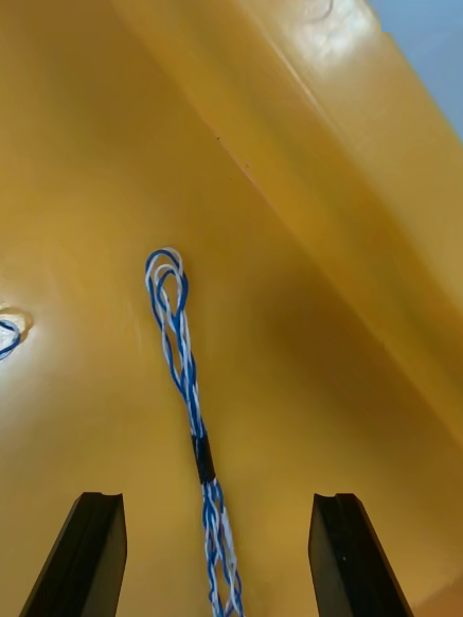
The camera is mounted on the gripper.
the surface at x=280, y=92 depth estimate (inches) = 4.7
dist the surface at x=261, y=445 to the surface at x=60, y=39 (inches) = 5.5
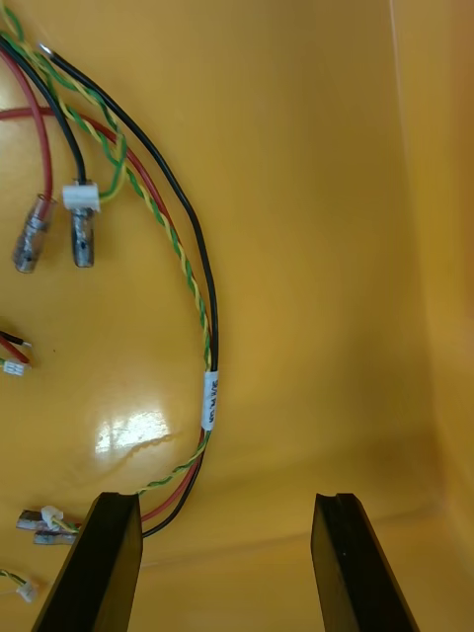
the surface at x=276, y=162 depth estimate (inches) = 3.9
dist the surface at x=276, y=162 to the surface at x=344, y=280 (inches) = 1.5
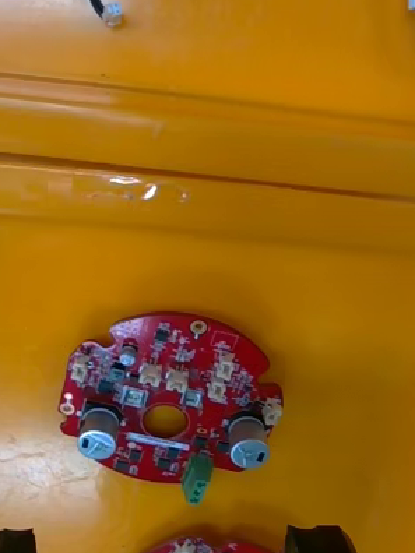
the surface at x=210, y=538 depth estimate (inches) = 10.5
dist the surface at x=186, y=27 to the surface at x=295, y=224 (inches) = 3.6
